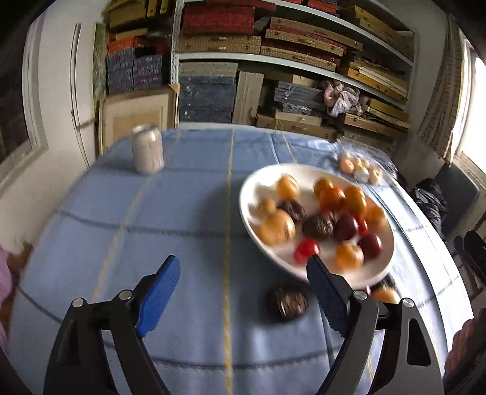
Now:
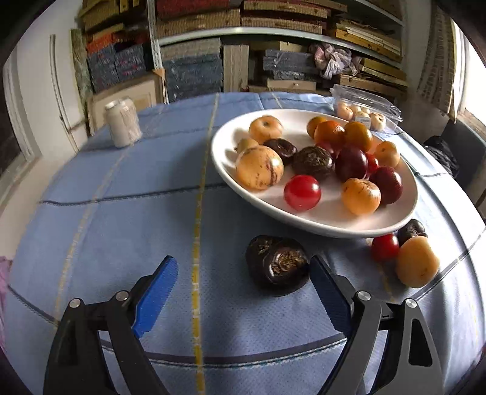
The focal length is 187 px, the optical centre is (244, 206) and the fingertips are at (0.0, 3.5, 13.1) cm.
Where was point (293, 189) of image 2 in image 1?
[300, 249]
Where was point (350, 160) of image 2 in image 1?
[345, 227]
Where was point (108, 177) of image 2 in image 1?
[134, 205]
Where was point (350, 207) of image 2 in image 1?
[340, 264]
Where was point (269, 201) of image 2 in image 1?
[283, 257]
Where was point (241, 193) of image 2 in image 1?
[261, 249]
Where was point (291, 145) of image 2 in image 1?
[300, 207]
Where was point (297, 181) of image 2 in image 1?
[305, 245]
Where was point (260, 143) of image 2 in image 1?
[277, 204]
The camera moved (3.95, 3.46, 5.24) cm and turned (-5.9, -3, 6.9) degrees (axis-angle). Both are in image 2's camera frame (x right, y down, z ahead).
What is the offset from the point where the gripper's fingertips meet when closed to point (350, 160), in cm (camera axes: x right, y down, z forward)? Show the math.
Match in image 1: (345, 227)
Lens distortion: too large to triangulate
Depth by eye ~ 17.0 cm
Right of the camera ~ 11.2 cm
Down from the camera ~ -4.9 cm
From the fingertips = (right, down, depth) - fingertips = (11.2, -4.9, 17.0) - (0.0, 3.5, 13.1) = (11.2, -8.4, 3.9) cm
Between the fingers? no
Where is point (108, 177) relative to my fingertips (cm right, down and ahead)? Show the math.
Match in image 1: (134, 205)
Lens distortion: too large to triangulate
Depth by eye ~ 22.5 cm
Right of the camera ~ -20.4 cm
Down from the camera ~ -4.4 cm
From the fingertips = (right, down, depth) - fingertips = (-20.4, -4.4, 22.5) - (0.0, 3.5, 13.1) = (-20.4, -7.9, 9.4) cm
Between the fingers? no
